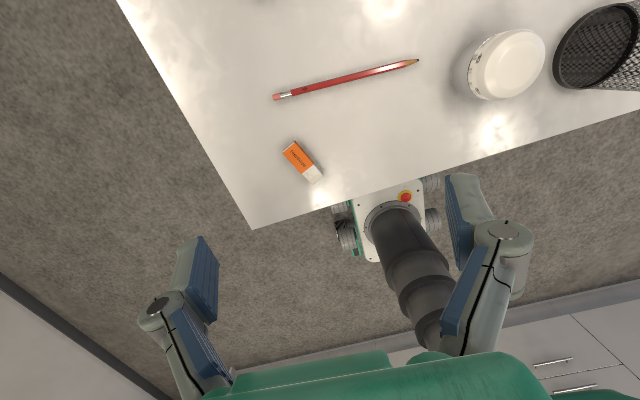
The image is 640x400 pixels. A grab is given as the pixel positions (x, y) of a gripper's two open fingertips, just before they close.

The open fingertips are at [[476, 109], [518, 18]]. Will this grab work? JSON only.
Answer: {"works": true}

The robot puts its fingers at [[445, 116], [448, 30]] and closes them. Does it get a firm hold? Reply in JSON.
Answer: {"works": false, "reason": "misses"}

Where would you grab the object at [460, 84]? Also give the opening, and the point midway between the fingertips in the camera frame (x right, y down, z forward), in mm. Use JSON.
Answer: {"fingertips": [[482, 108], [506, 19]], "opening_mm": 83, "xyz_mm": [185, -141, 250]}

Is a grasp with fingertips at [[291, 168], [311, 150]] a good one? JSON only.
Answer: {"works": true}

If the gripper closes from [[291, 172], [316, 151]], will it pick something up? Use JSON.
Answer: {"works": true}

